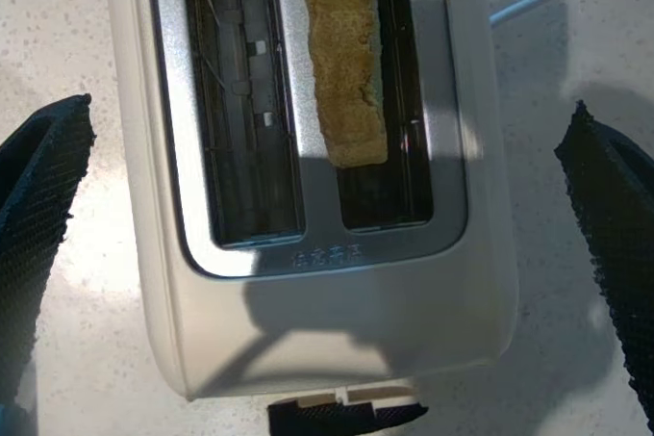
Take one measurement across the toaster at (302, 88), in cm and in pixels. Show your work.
True size ≈ 12.5 cm
Edges: (120, 109), (493, 68)
Size in the image = √((493 − 120)² + (109 − 68)²) = 375 px
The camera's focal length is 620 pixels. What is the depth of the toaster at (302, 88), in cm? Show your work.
Depth = focal length × true size ÷ size in the image = 620 × 12.5 ÷ 375 = 20.7 cm
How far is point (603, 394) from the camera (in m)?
0.37
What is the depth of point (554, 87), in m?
0.37
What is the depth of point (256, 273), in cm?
20.3
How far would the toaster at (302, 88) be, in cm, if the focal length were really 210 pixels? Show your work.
Depth = focal length × true size ÷ size in the image = 210 × 12.5 ÷ 375 = 7.0 cm
